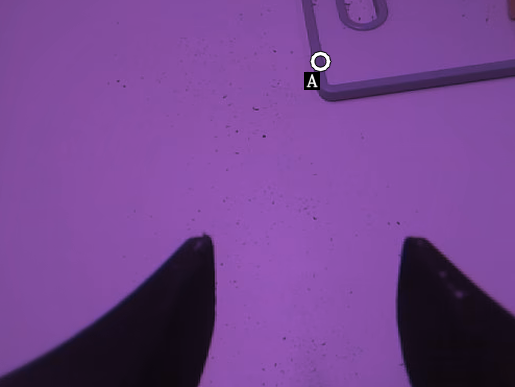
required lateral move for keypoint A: right
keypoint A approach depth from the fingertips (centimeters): 29
